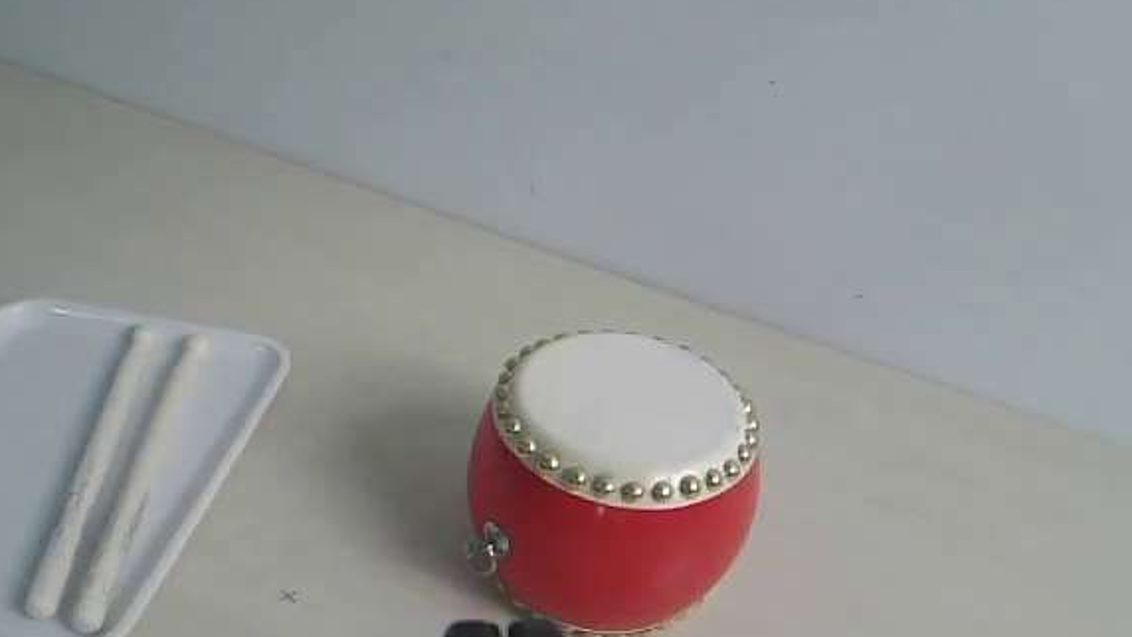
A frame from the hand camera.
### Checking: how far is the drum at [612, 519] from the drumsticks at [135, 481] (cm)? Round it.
26

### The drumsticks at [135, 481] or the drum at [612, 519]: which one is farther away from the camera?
drumsticks

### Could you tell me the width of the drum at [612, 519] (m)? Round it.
0.13

